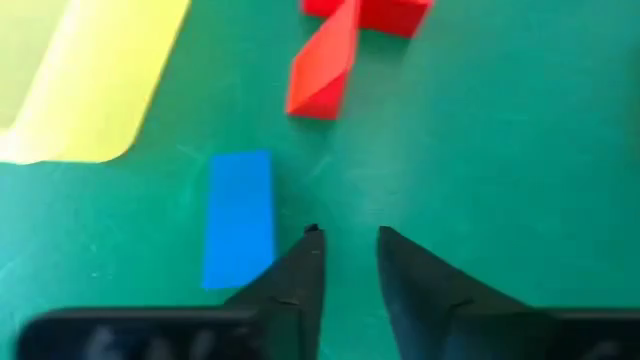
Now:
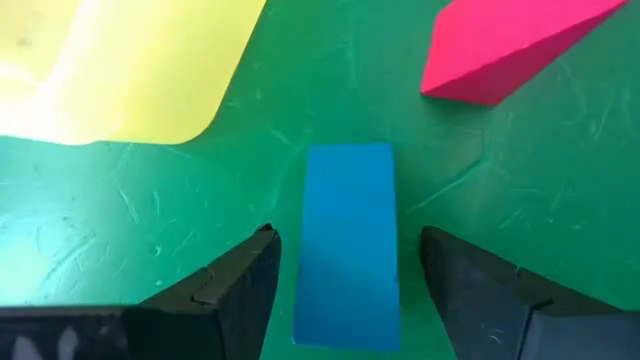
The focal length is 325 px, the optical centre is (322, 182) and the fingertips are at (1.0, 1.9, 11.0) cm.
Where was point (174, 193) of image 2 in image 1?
[103, 200]
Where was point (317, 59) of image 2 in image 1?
[213, 93]
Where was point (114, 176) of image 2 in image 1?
[49, 190]
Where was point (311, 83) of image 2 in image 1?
[209, 111]
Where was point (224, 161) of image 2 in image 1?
[143, 172]
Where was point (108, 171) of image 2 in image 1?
[43, 186]
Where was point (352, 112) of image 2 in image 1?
[241, 129]
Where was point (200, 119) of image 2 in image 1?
[122, 141]
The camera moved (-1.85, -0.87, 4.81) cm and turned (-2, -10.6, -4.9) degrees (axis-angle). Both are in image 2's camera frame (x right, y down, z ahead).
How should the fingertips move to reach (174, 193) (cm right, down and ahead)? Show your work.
Match in image 1: (103, 200)
Lens distortion: small
Corrected for the turn = (103, 200) rotated by (2, 10.6, 4.9) degrees = (181, 173)
Parallax in y = 173 − 193 = -20 px
Pixels from centre = 173 − 182 = -9 px
Depth = (focal length × move down − pixels from centre × move ahead) ÷ parallax = (325 × (-0.87) − (-9) × 4.81) ÷ (-20) = (-282.75 − (-43.29)) ÷ (-20) = -239.46 ÷ (-20) = 12.0 cm
Right of the camera = (x − centre x) × depth ÷ focal length = (174 − 322) × 12.0 ÷ 325 = -5.5 cm
Down from the camera = (y − centre y) × depth ÷ focal length = (193 − 182) × 12.0 ÷ 325 = 0.4 cm
From the fingertips = (right, down, depth) − fingertips = (-5.5, 0.4, 12.0) − (1.0, 1.9, 11.0) = (-6.5, -1.5, 1.0) cm
Would closing now pinch that exact spot? no
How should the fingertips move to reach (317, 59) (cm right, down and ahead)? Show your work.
Match in image 1: (213, 93)
Lens distortion: small
Corrected for the turn = (213, 93) rotated by (2, 10.6, 4.9) degrees = (284, 78)
Parallax in x = 284 − 317 = -33 px
Pixels from centre = 284 − 322 = -38 px
Depth = (focal length × move right − pixels from centre × move ahead) ÷ parallax = (325 × (-1.85) − (-38) × 4.81) ÷ (-33) = (-601.25 − (-182.78)) ÷ (-33) = -418.47 ÷ (-33) = 12.7 cm
Right of the camera = (x − centre x) × depth ÷ focal length = (317 − 322) × 12.7 ÷ 325 = -0.2 cm
Down from the camera = (y − centre y) × depth ÷ focal length = (59 − 182) × 12.7 ÷ 325 = -4.8 cm
From the fingertips = (right, down, depth) − fingertips = (-0.2, -4.8, 12.7) − (1.0, 1.9, 11.0) = (-1.2, -6.7, 1.7) cm
Would closing now pinch that exact spot? no
